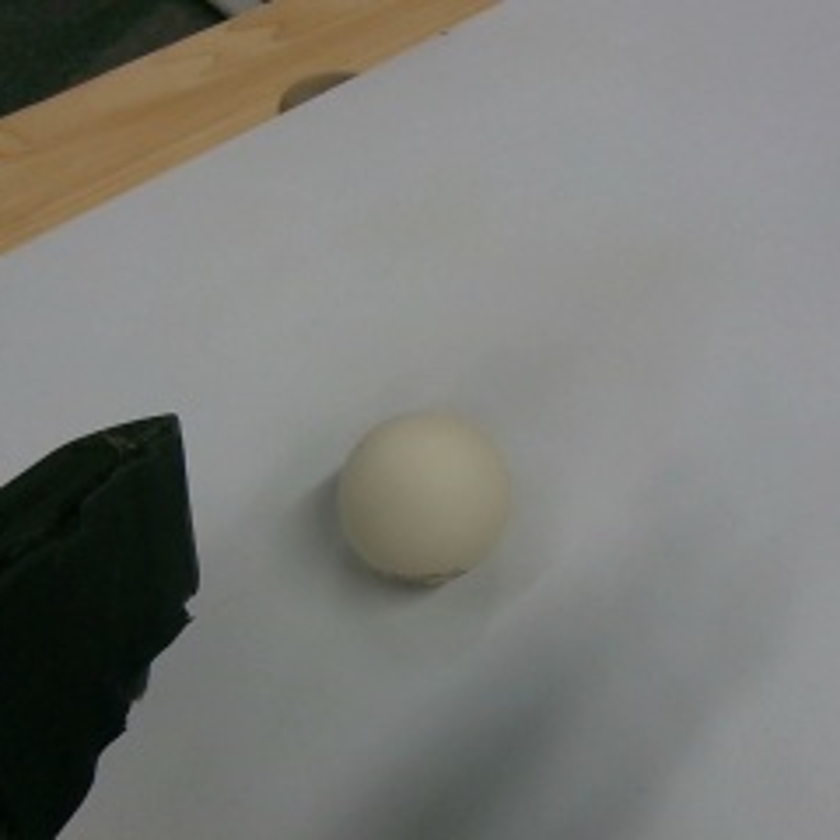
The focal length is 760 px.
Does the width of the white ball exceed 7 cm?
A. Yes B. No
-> B
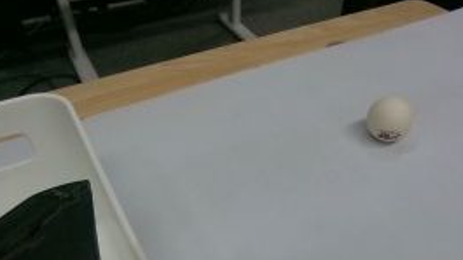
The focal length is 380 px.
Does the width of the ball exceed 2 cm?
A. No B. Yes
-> B
